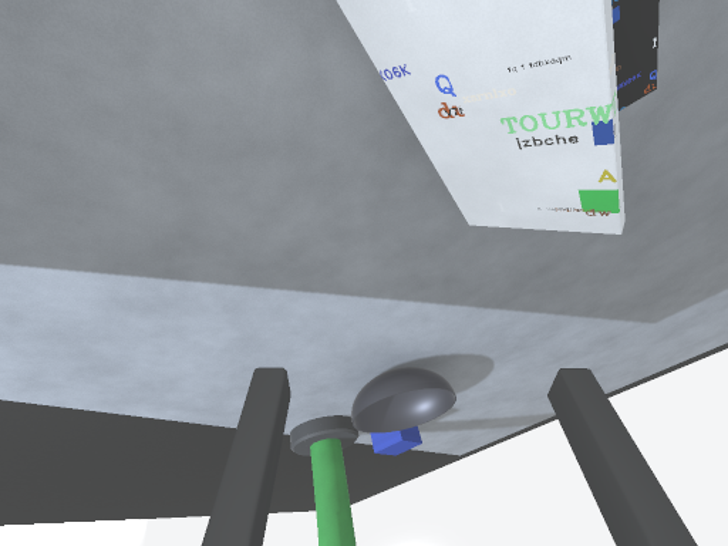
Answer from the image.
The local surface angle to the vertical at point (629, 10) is 90°.
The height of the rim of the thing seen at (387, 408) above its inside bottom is 37 mm.
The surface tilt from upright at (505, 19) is 48°.
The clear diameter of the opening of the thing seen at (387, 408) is 112 mm.
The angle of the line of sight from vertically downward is 51°.
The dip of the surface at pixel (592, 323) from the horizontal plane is 0°.
